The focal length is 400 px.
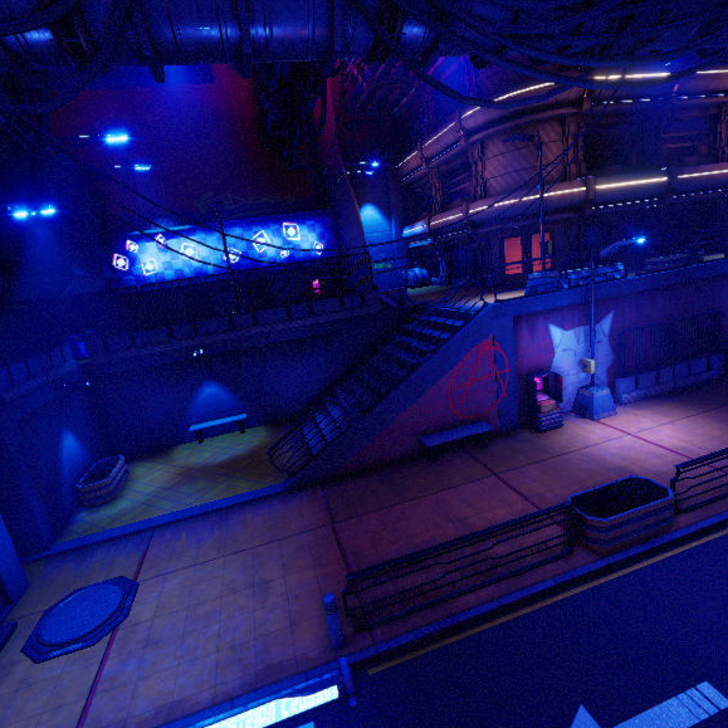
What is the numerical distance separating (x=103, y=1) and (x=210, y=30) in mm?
1445

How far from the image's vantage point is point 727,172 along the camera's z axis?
21.9 meters

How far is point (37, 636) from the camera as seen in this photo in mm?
8297

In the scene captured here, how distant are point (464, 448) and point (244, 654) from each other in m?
9.00

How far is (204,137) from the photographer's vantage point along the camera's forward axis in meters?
22.0

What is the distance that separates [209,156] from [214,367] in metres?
12.7

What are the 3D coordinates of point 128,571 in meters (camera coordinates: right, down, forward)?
(-5.97, 5.26, 10.06)

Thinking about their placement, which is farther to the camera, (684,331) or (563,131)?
(563,131)

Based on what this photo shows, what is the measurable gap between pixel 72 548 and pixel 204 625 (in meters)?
5.86

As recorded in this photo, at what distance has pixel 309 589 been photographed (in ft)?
28.5

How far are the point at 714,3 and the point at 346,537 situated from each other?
14.3m

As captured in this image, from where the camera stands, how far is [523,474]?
11836 millimetres

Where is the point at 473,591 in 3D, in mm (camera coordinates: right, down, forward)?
(2172, 4544, 8040)

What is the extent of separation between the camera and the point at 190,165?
22.0 metres

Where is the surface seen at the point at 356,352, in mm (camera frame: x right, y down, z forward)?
(-384, -528, 19249)

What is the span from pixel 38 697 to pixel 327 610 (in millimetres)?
5465

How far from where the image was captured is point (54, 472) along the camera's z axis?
12.6 meters

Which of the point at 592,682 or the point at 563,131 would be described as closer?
the point at 592,682

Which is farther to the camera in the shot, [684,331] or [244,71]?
[684,331]

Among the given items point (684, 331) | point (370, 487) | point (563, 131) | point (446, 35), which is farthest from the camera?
point (563, 131)

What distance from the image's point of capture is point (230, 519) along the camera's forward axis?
11.7 m

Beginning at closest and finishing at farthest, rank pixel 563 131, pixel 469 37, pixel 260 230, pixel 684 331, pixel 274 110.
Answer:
pixel 469 37
pixel 684 331
pixel 274 110
pixel 563 131
pixel 260 230

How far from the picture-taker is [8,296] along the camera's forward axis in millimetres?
14634
